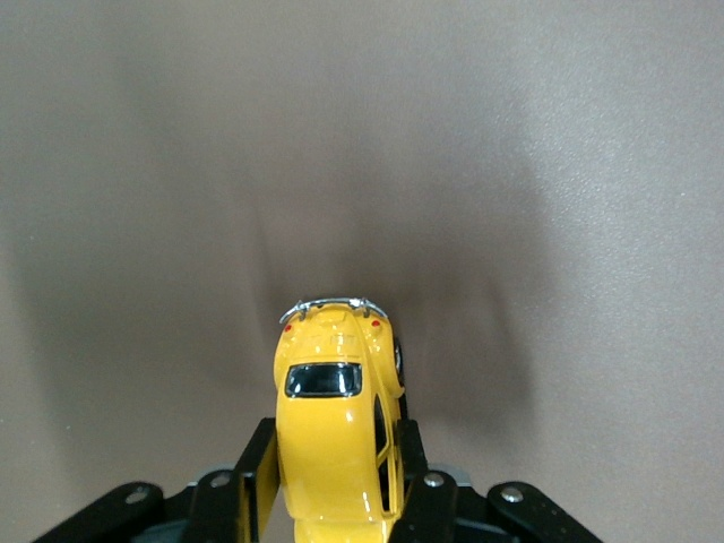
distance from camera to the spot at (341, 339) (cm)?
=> ~14.3 cm.
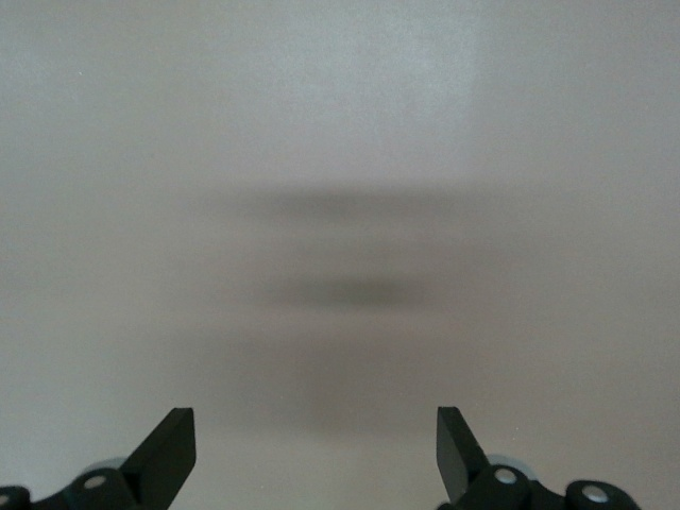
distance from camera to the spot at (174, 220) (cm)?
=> ~44.3 cm.
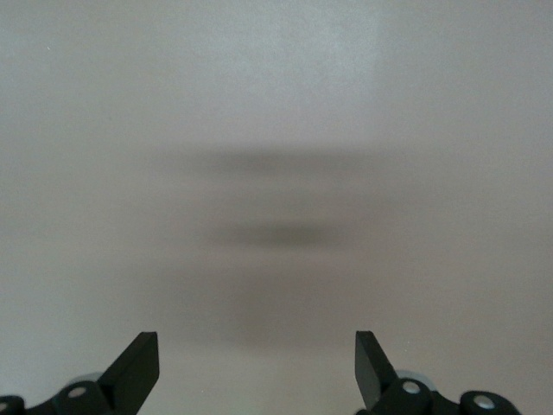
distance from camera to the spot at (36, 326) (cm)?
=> ~52.0 cm.
